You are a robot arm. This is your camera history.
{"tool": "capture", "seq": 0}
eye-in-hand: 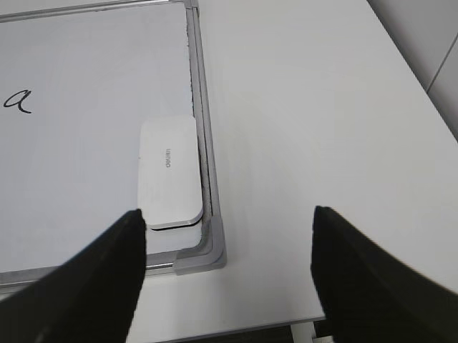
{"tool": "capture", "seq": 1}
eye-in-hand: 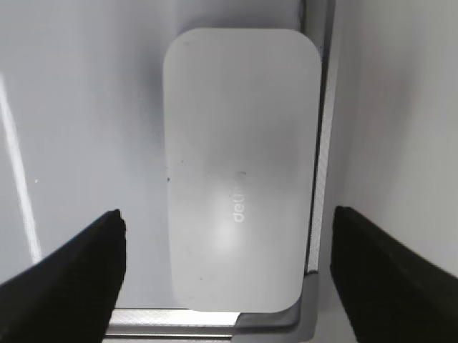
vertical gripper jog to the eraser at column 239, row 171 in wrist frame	up: 3 millimeters
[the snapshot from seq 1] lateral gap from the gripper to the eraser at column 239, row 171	right: 6 millimeters
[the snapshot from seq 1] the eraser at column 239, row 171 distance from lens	157 millimeters
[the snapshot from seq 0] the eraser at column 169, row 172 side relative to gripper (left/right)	left
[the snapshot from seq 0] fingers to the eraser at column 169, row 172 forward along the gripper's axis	230 millimeters
